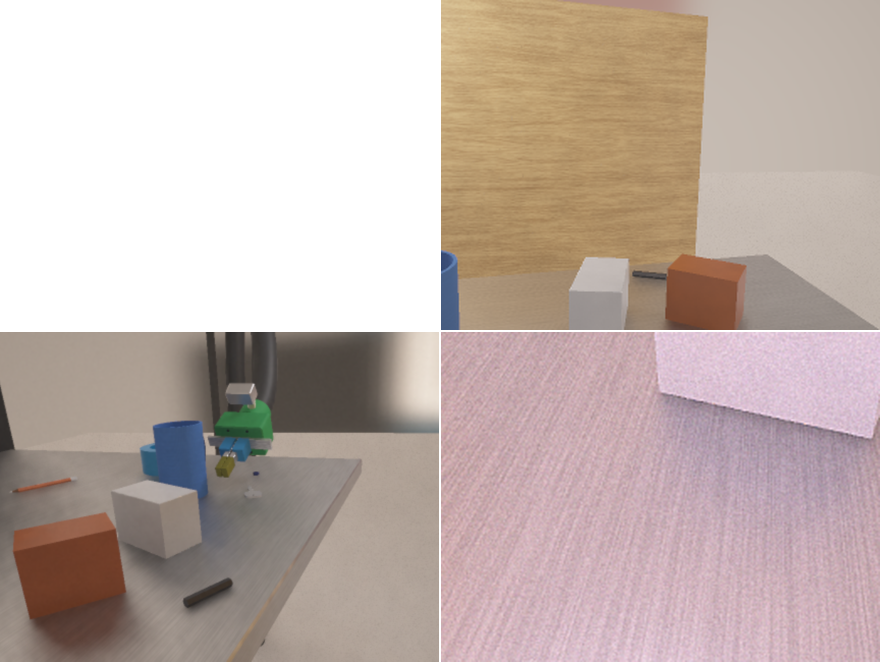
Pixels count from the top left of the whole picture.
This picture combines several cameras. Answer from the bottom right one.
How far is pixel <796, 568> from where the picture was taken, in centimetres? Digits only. 18.3
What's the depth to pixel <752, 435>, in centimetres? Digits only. 23.7
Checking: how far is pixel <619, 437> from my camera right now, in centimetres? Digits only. 24.1
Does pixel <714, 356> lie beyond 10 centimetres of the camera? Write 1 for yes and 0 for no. 1
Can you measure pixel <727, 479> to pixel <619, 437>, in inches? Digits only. 1.9
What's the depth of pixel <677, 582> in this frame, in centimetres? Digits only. 18.3
